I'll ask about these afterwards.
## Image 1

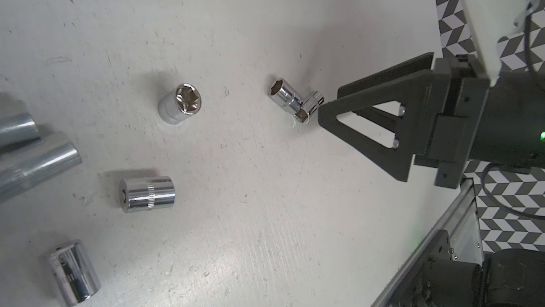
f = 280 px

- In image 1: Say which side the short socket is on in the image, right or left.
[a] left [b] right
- [a]
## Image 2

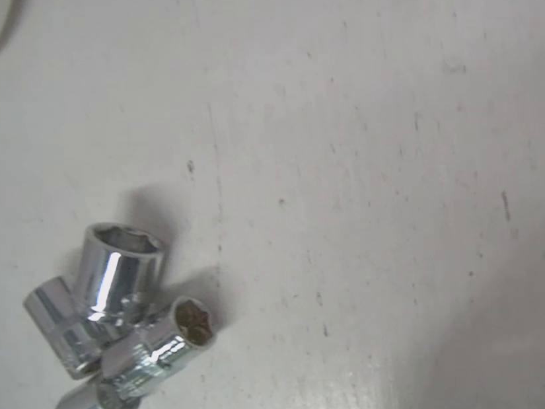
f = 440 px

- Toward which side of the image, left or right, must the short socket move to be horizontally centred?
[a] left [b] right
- [b]
